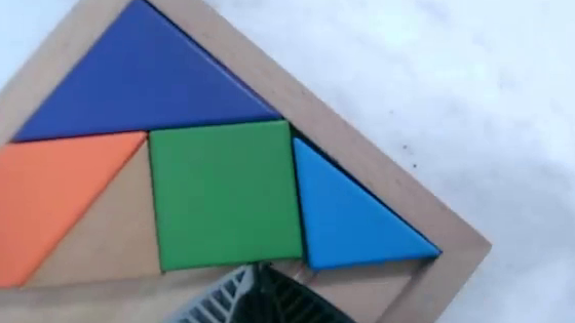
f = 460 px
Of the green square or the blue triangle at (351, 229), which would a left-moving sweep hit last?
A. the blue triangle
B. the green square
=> B. the green square
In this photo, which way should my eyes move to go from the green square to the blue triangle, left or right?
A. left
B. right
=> B. right
